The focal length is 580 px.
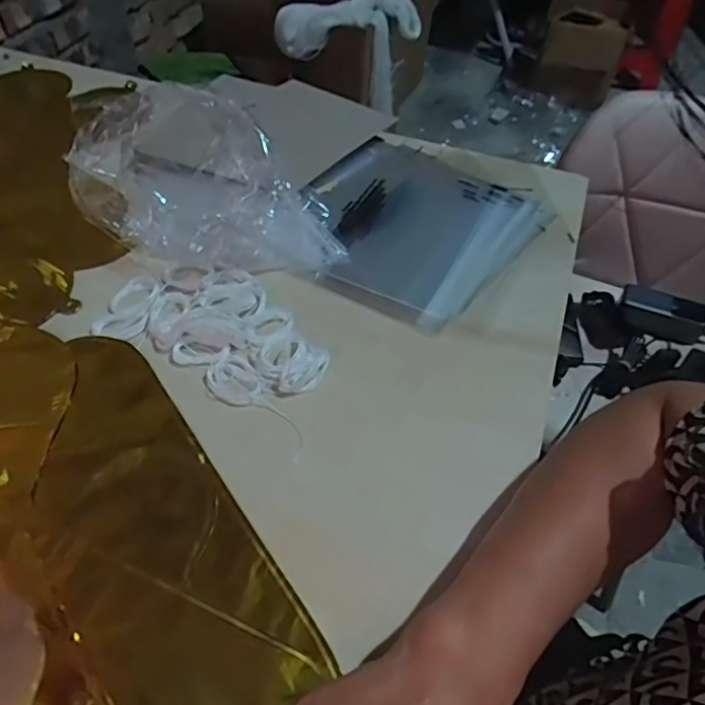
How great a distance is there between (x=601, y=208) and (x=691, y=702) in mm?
900

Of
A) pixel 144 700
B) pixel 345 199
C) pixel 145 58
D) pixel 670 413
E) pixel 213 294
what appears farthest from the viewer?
pixel 145 58

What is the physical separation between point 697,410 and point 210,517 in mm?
302

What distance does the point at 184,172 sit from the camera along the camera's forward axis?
23.64 inches

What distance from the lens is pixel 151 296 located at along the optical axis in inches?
19.71

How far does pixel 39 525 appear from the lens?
0.369m

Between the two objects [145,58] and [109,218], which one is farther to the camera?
[145,58]

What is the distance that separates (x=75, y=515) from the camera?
1.236 ft

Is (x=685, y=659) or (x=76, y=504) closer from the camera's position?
(x=685, y=659)

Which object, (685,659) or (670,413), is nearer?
(685,659)

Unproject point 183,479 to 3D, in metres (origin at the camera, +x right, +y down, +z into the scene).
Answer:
(-0.118, 0.088, 0.395)

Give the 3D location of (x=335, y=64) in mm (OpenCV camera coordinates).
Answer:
(-46, -738, 1474)

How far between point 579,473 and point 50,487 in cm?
34.6

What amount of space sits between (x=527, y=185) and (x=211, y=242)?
13.77 inches

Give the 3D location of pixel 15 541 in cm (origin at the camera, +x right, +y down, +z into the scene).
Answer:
(-21.5, 12.0, 35.9)

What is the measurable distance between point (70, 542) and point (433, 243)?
41.0 cm

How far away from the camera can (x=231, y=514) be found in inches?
15.04

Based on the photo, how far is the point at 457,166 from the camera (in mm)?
649

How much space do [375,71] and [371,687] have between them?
152.8 centimetres

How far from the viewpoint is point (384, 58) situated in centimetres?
154.0

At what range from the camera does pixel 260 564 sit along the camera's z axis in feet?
1.191

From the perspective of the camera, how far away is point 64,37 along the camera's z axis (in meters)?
1.241

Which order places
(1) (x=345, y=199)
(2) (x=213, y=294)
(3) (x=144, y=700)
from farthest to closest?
(1) (x=345, y=199) → (2) (x=213, y=294) → (3) (x=144, y=700)
